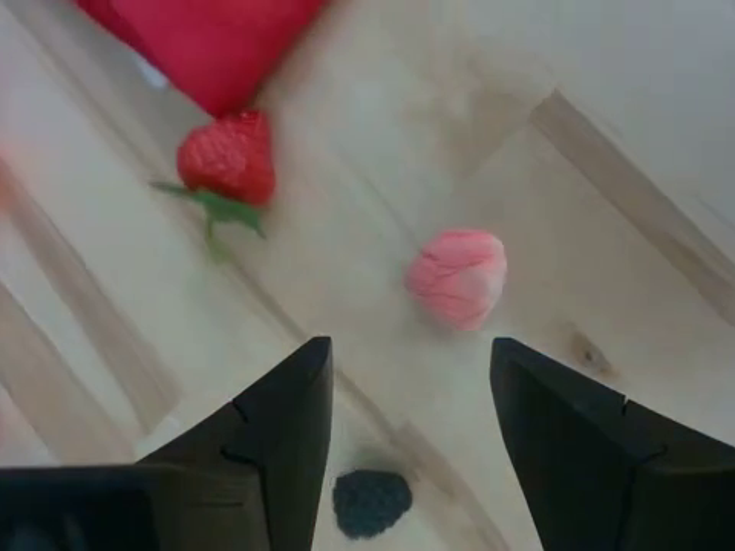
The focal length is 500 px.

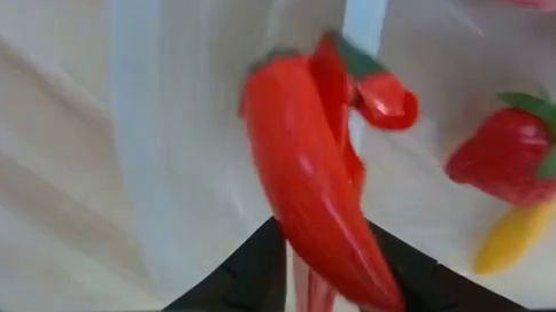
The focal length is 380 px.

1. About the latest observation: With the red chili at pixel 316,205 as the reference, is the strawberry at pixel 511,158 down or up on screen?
Up.
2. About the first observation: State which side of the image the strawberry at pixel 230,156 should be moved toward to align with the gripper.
Right.
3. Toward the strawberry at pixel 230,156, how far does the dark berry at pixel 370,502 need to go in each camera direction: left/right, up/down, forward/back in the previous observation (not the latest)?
Left 4.5cm, then up 11.5cm, then back 1.0cm.
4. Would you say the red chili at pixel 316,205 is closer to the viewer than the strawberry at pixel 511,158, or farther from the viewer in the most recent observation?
Closer.
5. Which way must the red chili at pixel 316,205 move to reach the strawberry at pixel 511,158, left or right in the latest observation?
Right.
